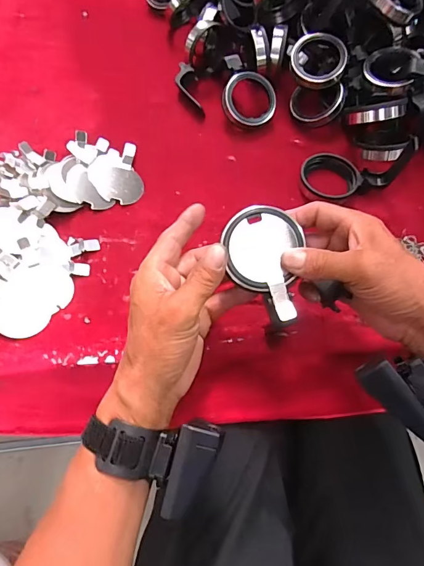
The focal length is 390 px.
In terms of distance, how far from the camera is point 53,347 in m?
0.38

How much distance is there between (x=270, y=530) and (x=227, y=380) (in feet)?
0.46

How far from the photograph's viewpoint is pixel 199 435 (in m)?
0.29

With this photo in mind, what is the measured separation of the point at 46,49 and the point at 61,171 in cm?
27.8

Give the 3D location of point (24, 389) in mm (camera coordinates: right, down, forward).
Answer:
(-187, 107, 394)

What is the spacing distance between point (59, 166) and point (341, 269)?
1.155ft

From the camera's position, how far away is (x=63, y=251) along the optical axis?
431 mm

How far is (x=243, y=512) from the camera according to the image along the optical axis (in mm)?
356

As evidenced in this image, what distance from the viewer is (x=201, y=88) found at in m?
0.57

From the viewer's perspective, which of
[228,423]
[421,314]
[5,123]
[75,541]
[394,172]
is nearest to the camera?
[75,541]

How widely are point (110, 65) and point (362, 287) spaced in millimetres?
524

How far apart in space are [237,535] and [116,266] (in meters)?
0.28

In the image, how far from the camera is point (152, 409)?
29.4 cm

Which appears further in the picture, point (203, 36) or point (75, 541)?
point (203, 36)

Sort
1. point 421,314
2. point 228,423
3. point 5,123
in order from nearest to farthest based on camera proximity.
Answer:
point 421,314 < point 228,423 < point 5,123

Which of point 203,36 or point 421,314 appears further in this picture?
point 203,36

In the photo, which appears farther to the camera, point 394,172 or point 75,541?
point 394,172

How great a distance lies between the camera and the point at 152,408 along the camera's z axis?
0.964 feet

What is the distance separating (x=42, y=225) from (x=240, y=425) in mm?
299

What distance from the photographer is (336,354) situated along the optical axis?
39.4 cm

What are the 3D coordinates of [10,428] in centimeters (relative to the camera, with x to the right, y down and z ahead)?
(-22.2, 16.0, 43.5)

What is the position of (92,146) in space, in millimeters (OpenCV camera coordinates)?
(-149, -170, 493)

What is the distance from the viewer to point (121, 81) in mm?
576
